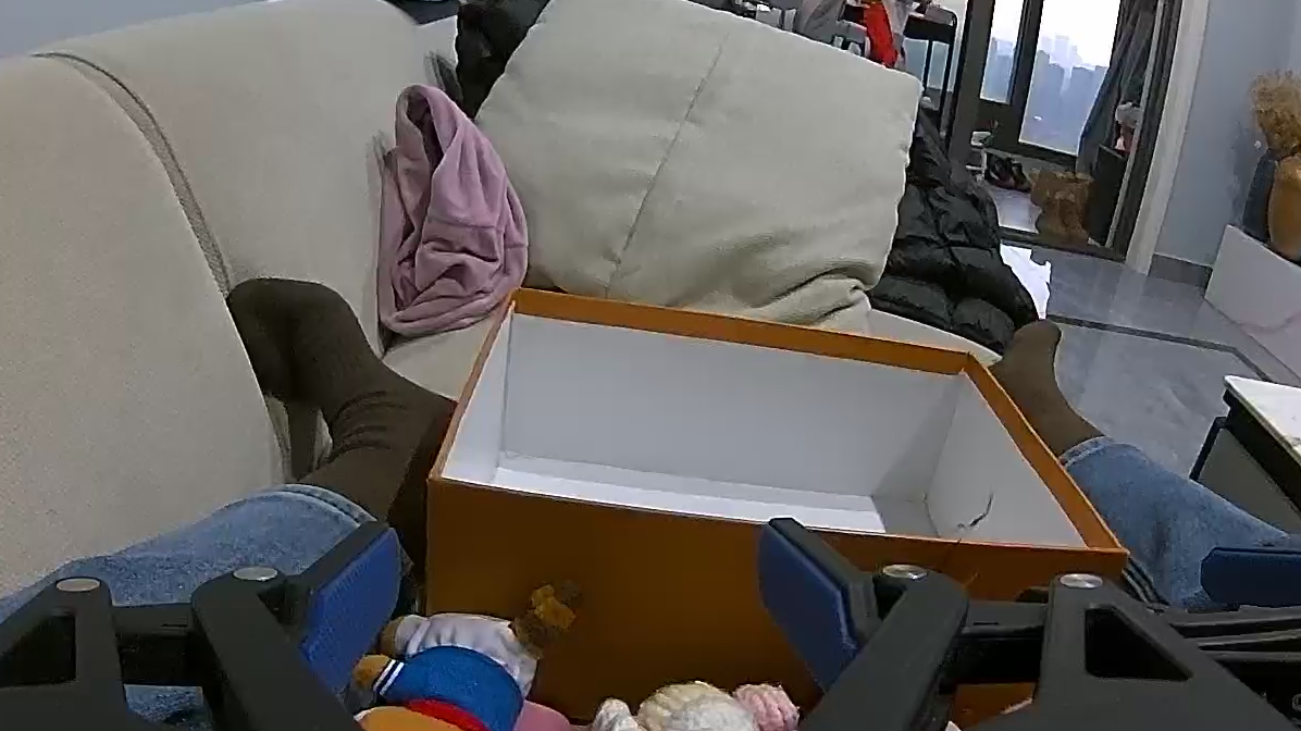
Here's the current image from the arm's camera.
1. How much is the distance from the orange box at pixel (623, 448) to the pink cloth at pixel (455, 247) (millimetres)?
264 mm
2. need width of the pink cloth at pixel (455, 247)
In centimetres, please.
12.9 cm
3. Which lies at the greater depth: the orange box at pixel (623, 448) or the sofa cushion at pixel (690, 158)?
the sofa cushion
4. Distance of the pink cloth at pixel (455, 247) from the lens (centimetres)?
69.5 cm
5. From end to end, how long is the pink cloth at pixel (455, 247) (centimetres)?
20.8 cm
